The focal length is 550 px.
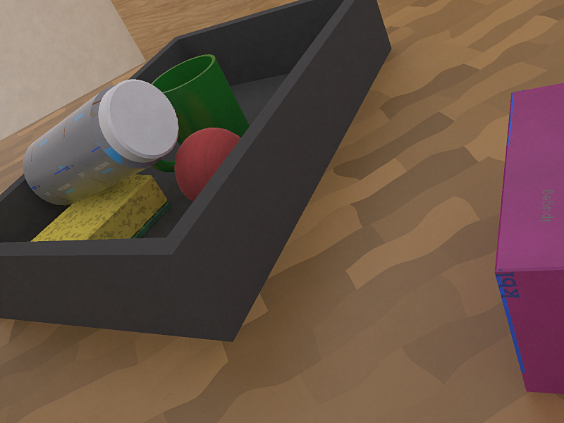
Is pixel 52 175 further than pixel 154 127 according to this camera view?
Yes

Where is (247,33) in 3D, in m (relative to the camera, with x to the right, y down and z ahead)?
(-0.039, -0.200, 0.623)

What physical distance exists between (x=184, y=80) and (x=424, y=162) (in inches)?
9.75

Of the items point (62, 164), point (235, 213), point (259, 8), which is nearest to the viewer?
point (235, 213)

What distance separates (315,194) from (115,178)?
158mm

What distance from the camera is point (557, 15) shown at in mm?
493

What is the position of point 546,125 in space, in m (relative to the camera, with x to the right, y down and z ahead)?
(0.120, -0.039, 0.252)

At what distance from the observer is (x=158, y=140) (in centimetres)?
41.4

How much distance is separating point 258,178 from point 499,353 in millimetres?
183

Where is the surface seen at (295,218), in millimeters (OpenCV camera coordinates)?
(10, 5, 404)

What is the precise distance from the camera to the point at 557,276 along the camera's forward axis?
191 mm

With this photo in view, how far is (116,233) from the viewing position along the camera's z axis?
0.46m

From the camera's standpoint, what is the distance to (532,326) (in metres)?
0.21

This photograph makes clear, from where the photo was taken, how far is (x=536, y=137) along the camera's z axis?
0.812ft

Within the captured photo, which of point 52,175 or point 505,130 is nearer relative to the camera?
point 505,130

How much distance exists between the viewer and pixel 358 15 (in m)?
0.52

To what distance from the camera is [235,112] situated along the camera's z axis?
0.50 m

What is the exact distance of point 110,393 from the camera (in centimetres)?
34.6

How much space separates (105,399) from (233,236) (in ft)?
0.42

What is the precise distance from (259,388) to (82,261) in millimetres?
136

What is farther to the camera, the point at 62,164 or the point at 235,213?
the point at 62,164

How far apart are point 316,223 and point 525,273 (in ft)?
0.69

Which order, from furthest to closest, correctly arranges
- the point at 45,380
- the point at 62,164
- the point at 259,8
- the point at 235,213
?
the point at 259,8 → the point at 62,164 → the point at 45,380 → the point at 235,213
